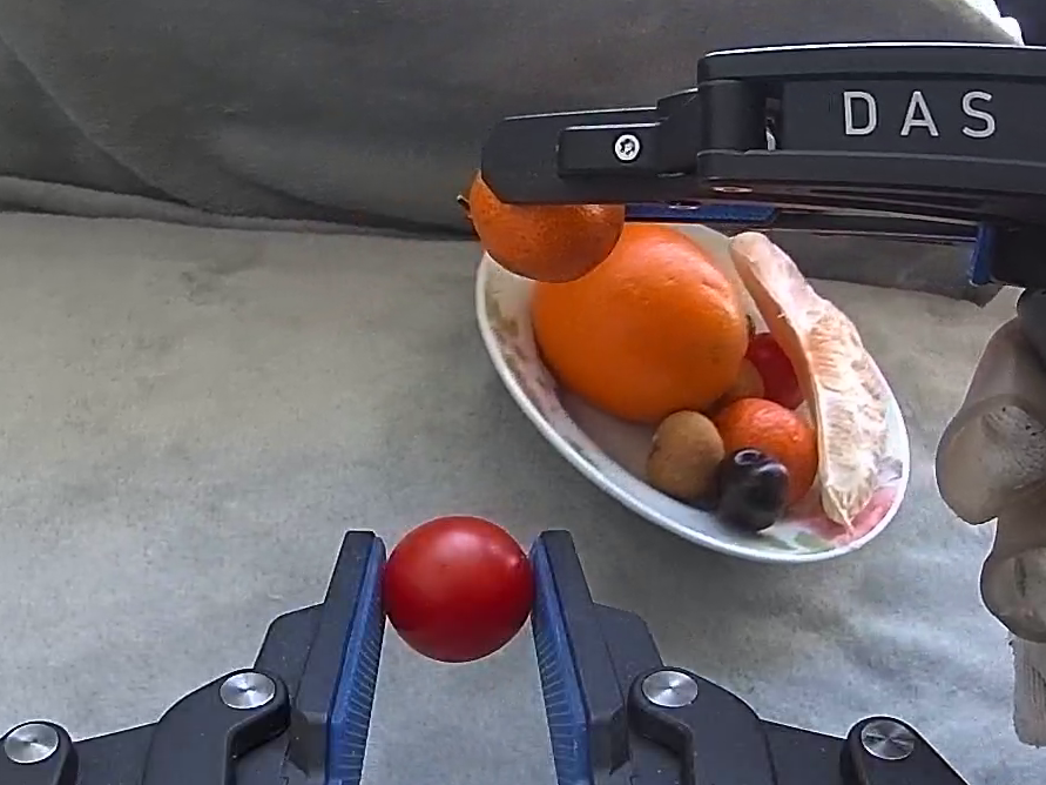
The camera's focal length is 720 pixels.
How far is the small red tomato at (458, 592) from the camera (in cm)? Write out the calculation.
Real size ≈ 2.4 cm
Opposite edges: (458, 516), (458, 662)
Size in pixels = 662 - 516 = 146 px
Distance = focal length · real size / size in pixels = 720 · 2.4 / 146 = 11.8 cm
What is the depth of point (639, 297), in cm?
21.4
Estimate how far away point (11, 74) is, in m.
0.217
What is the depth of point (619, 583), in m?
0.204
